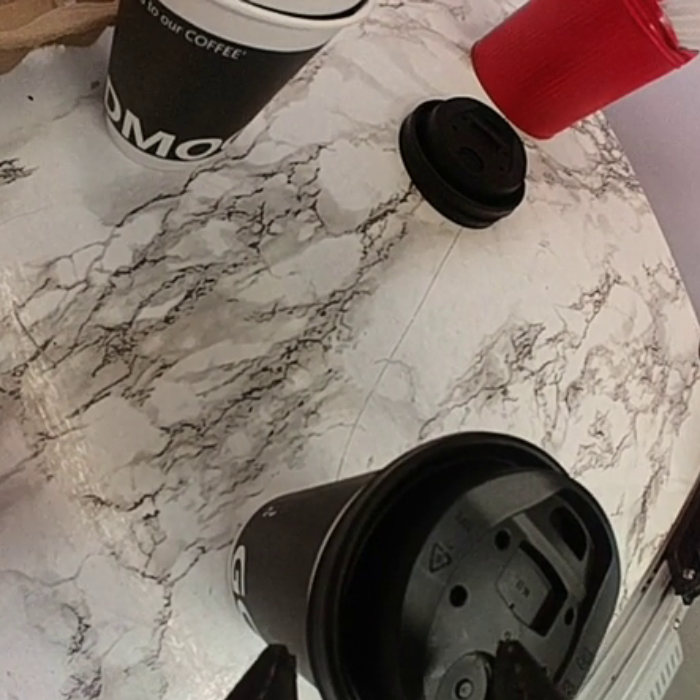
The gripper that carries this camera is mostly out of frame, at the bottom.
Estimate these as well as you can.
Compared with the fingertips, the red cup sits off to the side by 12.2cm to the right.
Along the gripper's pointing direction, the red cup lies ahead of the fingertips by 33.0cm.
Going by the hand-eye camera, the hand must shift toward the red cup up.
